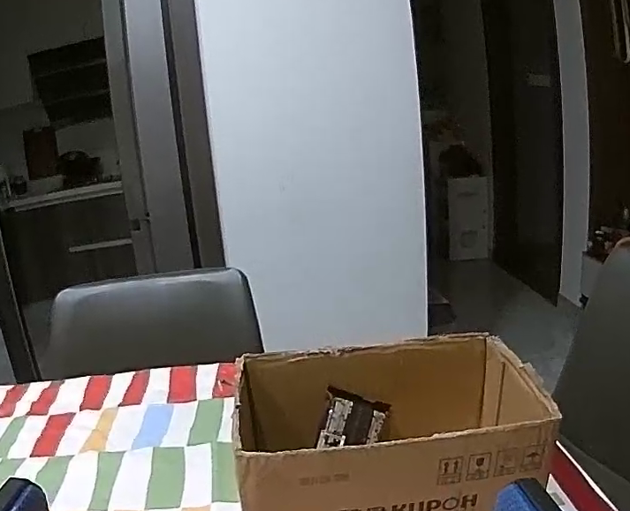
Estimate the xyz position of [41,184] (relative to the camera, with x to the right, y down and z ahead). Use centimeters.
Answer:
(-192.5, -55.4, 351.9)

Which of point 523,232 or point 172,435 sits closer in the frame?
point 172,435

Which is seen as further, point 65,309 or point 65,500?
point 65,309

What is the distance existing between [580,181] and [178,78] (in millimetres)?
2019

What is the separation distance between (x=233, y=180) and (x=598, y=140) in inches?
72.52

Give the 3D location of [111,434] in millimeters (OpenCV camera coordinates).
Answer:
(-254, 221, 619)

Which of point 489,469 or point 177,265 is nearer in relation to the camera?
point 489,469

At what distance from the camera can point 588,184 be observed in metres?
2.41

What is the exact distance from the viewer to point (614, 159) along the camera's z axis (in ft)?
7.73

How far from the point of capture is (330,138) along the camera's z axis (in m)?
1.49

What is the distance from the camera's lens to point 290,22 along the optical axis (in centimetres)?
139.3

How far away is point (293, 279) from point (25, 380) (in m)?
1.00

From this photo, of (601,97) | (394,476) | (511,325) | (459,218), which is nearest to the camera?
(394,476)

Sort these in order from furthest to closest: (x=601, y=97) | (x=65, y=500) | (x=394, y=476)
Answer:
1. (x=601, y=97)
2. (x=65, y=500)
3. (x=394, y=476)

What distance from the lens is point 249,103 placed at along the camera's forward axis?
143.8 cm

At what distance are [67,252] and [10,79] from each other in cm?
131.1

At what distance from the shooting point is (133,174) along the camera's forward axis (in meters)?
1.70

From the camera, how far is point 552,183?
2828mm

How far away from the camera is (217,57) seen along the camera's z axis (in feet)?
4.58

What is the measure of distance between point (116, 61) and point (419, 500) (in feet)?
5.42

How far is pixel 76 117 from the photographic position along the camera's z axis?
346.1 centimetres

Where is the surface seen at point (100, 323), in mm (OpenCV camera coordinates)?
(-371, 112, 885)

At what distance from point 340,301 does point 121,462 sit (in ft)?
3.61
